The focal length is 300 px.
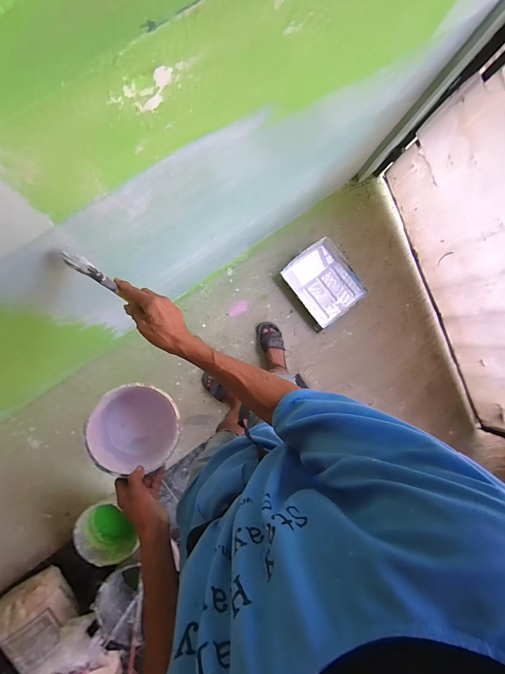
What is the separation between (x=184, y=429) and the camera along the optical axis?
1392 millimetres

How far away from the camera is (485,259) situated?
1104 mm

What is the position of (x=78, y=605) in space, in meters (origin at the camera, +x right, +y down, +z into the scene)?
(-0.746, 1.148, 1.273)

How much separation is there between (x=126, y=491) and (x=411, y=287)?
4.984ft

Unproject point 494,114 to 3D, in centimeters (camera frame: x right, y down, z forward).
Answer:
(74.6, -68.7, 91.8)

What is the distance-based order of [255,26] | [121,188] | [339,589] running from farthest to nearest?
[121,188], [255,26], [339,589]

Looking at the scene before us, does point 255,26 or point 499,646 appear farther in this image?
point 255,26

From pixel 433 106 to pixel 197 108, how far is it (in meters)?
1.114

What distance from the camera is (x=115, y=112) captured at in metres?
0.325

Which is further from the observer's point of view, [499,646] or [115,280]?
[115,280]

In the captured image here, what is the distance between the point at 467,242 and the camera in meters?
1.147

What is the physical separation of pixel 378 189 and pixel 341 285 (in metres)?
0.522

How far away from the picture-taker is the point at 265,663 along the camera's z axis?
18.0 cm

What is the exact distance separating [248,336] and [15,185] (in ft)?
3.724

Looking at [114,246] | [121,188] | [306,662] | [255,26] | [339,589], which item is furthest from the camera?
[114,246]

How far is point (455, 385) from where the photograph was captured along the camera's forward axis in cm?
149.1

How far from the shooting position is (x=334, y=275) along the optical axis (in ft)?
4.700

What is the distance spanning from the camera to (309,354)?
1447mm

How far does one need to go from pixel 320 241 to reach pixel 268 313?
0.424m

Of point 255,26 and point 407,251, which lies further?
point 407,251

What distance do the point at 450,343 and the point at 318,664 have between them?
1.585 m

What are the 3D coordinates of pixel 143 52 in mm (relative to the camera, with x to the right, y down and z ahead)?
(-106, -276, 289)

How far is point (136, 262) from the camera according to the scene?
719 mm
